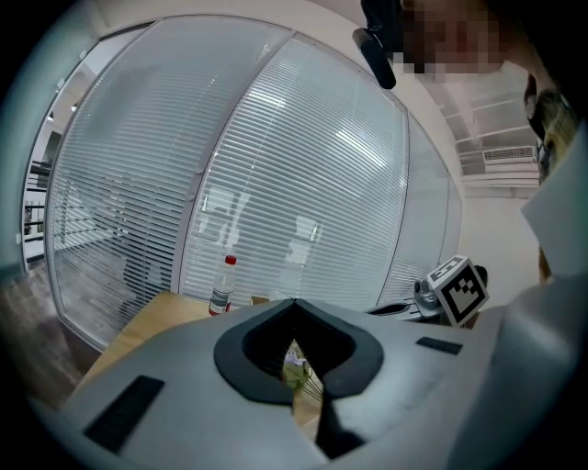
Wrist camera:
Q: Would you say pixel (314,188) sits under 0.2m away from the camera? Return a boolean.
A: false
Q: Tell me the distance from the viewpoint to pixel (277,173). I need it in m. Just the number.
A: 0.510
Q: Under 0.6m from the camera, pixel (174,266)? Return a boolean.
A: true
Q: Straight-line distance, pixel (209,135) to pixel (271,219) in m? Just the number.
A: 0.398
Q: Can you tell if pixel (271,219) is more than 1m away from the camera? Return a boolean.
A: false
